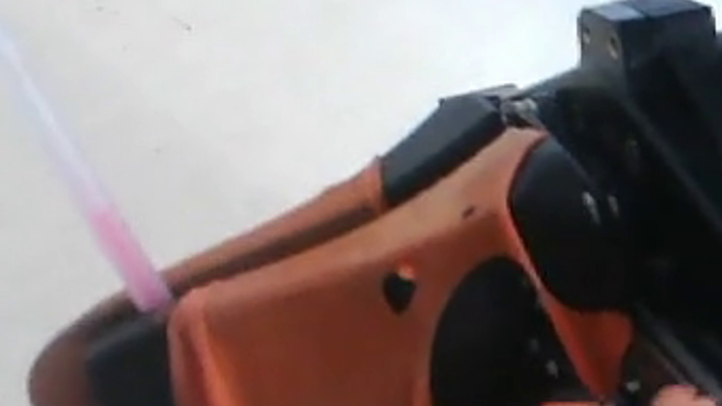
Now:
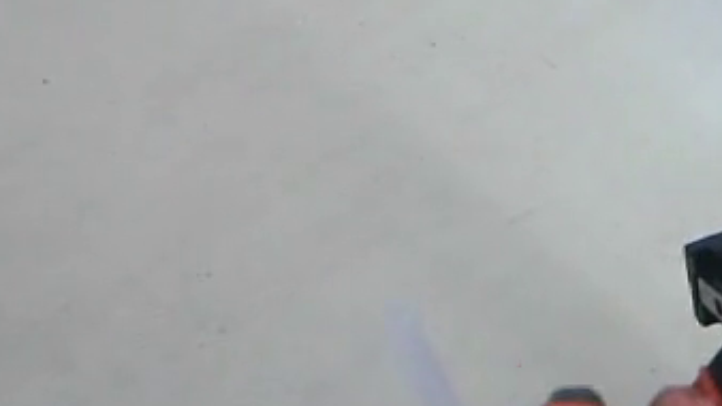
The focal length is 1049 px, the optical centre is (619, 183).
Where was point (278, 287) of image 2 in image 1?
[11, 291]
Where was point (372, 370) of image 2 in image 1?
hidden
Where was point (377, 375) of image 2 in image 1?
hidden
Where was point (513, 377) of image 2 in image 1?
hidden
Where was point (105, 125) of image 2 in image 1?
out of view
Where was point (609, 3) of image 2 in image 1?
out of view
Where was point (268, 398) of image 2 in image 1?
out of view
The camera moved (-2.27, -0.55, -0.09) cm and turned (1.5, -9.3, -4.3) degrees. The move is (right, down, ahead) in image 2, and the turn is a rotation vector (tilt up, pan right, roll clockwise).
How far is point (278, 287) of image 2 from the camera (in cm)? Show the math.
In image 1: (11, 291)
Lens distortion: too large to triangulate
Estimated depth ≈ 40.4 cm
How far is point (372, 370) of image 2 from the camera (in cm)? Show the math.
In image 1: hidden, so can't triangulate
Estimated depth ≈ 40.6 cm
